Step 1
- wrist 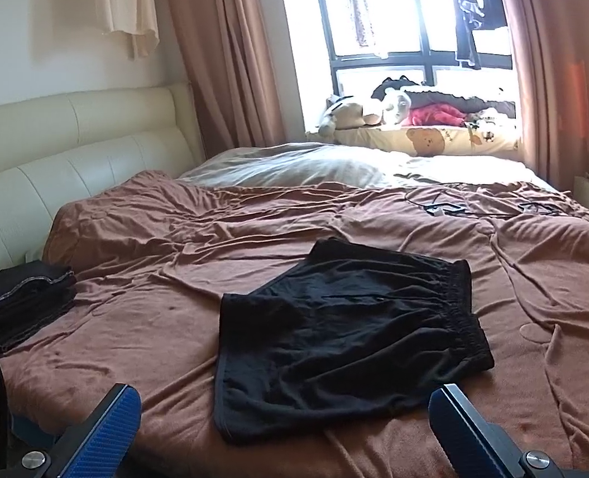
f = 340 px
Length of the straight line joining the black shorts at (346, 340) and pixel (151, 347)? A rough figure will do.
301 millimeters.

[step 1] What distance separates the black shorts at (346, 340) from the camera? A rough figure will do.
415 millimeters.

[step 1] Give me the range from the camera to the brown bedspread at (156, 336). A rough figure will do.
527 millimeters.

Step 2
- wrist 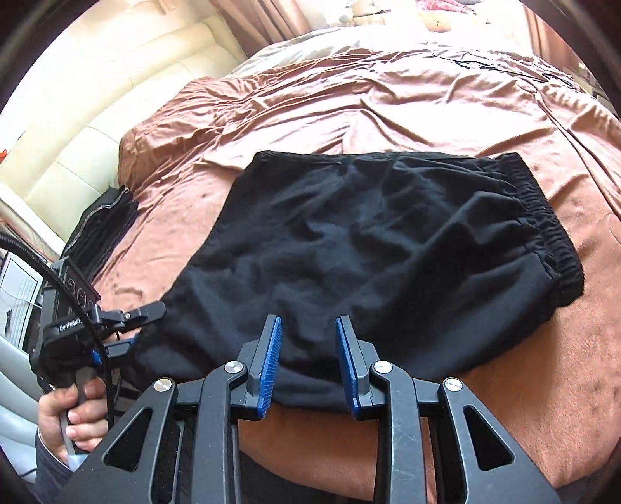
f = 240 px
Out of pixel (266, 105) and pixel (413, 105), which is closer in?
Pixel (413, 105).

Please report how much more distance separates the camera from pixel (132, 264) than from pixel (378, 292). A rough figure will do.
247 millimeters.

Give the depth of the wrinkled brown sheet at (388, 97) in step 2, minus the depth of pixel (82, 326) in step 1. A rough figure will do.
-201 millimeters.

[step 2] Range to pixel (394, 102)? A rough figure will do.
376 millimeters.

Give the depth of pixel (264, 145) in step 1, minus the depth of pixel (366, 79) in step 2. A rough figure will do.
1458 millimeters.

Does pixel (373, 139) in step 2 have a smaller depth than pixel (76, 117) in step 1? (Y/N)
Y.

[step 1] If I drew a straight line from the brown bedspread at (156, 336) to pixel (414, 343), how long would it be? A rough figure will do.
398 millimeters.

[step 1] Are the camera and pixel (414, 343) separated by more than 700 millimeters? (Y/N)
N.

